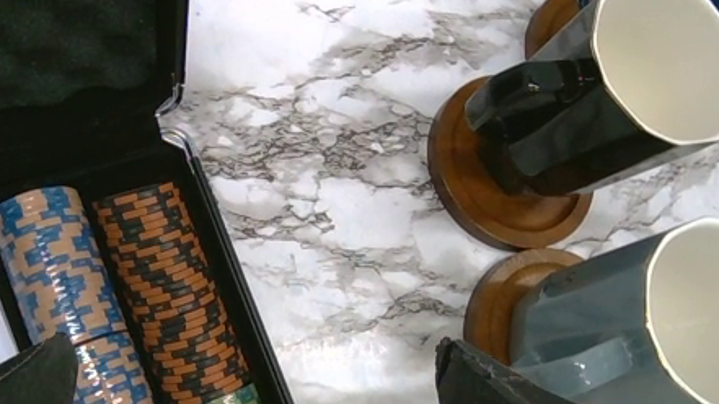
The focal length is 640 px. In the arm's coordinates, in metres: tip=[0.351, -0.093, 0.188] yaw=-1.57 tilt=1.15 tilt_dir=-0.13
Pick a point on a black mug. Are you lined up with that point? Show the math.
Black mug: pixel (638, 87)
Where the gripper would land if lowered vertically: (181, 395)
Gap right in the picture: about 0.184 m
Gap up in the picture: about 0.131 m
Picture right, in the arm's axes = (cos(yaw), sin(yaw)) = (cos(-1.57), sin(-1.57)) = (0.001, -1.000)
Picture up, in the arm's axes = (-sin(yaw), cos(yaw)) = (1.000, 0.001)
Move = gap right * picture right + gap up * picture up = 0.184 * (0.001, -1.000) + 0.131 * (1.000, 0.001) = (0.131, -0.184) m
Goal = tip + move = (0.351, -0.093) + (0.131, -0.184) = (0.482, -0.277) m
Length of the move = sqrt(0.131^2 + (-0.184)^2) = 0.226 m
Lined up (within 0.02 m)? 0.226 >= 0.02, so no
